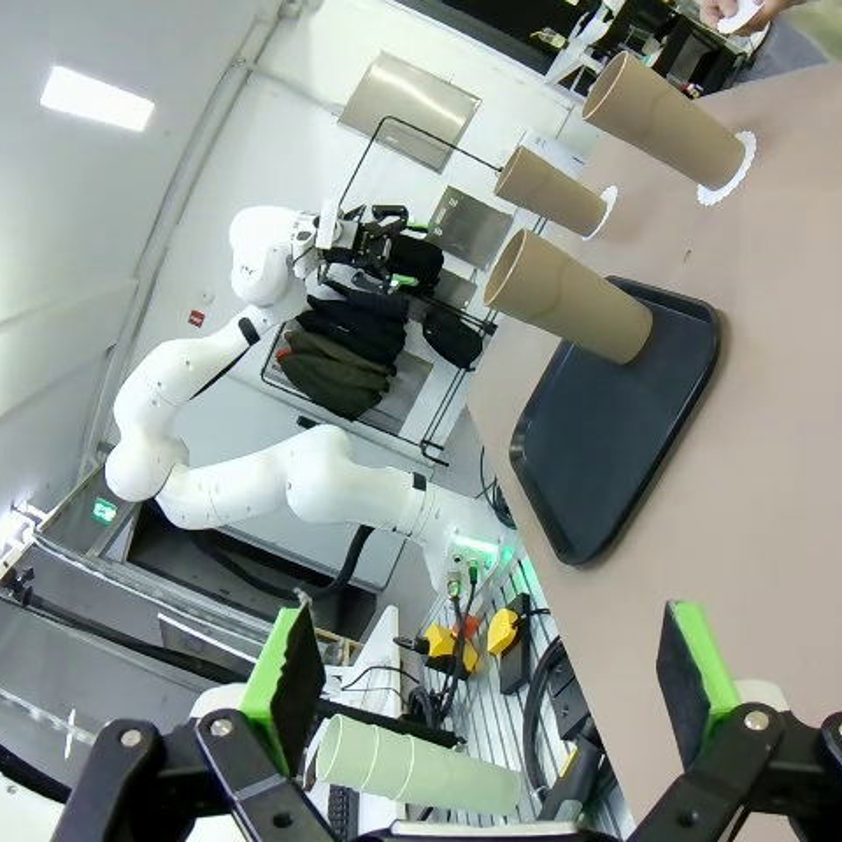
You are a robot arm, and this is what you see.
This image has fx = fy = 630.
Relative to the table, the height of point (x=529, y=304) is 12.7 cm.
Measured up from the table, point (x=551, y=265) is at 12.7 cm.
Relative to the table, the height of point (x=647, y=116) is 11.5 cm.
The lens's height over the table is 28.4 cm.
